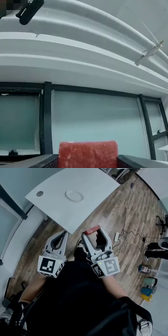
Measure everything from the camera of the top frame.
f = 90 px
Operator: I want to know how far the spot at pixel (x=7, y=60) is from the camera. Answer in a sentence.
Robot: The distance from the camera to the spot at pixel (x=7, y=60) is 78.7 cm.
Operator: distance from camera to the spot at pixel (x=75, y=158)? Answer in a sentence.
Robot: As far as I can tell, the spot at pixel (x=75, y=158) is 7.5 cm from the camera.
Operator: Is the spot at pixel (x=50, y=136) or is the spot at pixel (x=24, y=90) the farther one from the camera? Answer in a sentence.
Robot: Between the spot at pixel (x=50, y=136) and the spot at pixel (x=24, y=90), the greater distance from the camera belongs to the spot at pixel (x=24, y=90).
